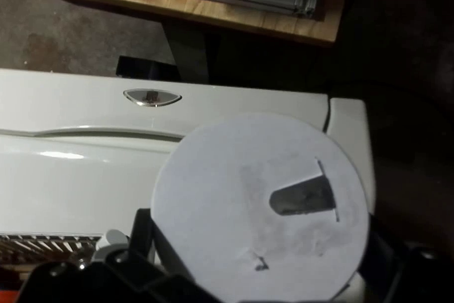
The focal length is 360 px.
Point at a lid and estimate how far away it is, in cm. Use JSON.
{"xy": [219, 195], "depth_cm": 14.9}
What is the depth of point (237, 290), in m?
0.140
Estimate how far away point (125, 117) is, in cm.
56.5
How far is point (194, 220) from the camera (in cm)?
14.8
